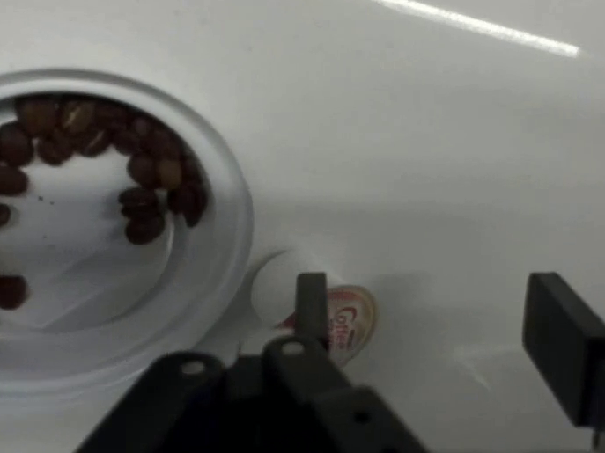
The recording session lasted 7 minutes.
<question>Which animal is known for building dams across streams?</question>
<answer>The beaver</answer>
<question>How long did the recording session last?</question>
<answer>The recording session lasted 7 minutes.</answer>
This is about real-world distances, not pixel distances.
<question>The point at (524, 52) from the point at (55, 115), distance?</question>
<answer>~14.3 cm.</answer>
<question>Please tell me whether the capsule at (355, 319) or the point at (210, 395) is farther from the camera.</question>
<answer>The capsule at (355, 319).</answer>
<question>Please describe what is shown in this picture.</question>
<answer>A dark gripper is positioned over a glossy white surface, near a pale round dish holding reddish-brown pieces and some small white items, one of which has a red printed label.</answer>
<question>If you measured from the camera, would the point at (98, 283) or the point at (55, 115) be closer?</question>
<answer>The point at (55, 115).</answer>
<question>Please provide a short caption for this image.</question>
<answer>A robotic gripper beside a dish on a white surface.</answer>
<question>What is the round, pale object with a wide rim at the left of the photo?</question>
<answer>A plate or shallow dish</answer>
